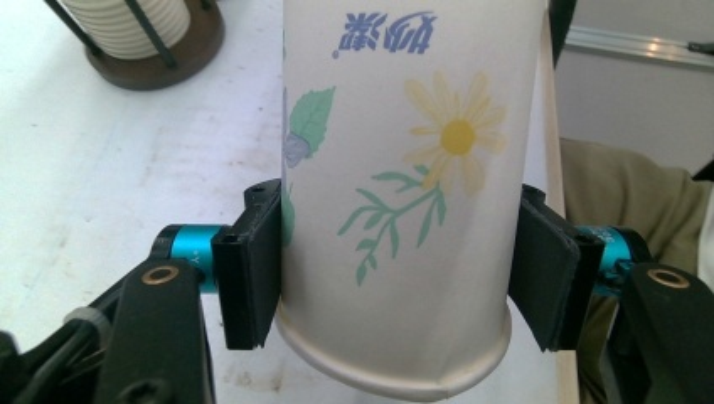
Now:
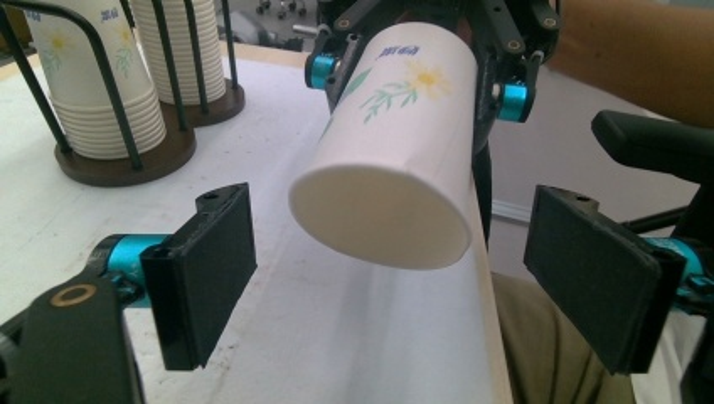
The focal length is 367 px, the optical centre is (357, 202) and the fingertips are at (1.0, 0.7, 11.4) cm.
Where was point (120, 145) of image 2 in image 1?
[146, 42]
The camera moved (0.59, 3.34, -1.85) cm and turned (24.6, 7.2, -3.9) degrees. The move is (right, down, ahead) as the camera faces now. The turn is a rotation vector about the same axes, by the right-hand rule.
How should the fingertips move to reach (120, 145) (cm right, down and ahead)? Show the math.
Same point in image 1: (146, 42)
Lens distortion: small
Without the rotation = (146, 42) rotated by (-24.6, -7.2, 3.9) degrees = (110, 188)
Shift in y = 188 - 145 = 43 px
Pixels from centre = 188 - 202 = -14 px
Depth = (focal length * move down - pixels from centre * move ahead) / shift = (367 * 3.34 - (-14) * (-1.85)) / 43 = (1225.78 - 25.9) / 43 = 1199.88 / 43 = 27.9 cm
Right of the camera ~ -18.2 cm
Down from the camera ~ -4.3 cm
From the fingertips = (right, down, depth) - fingertips = (-18.2, -4.3, 27.9) - (1.0, 0.7, 11.4) = (-19.2, -5.0, 16.5) cm
Between the fingers? no
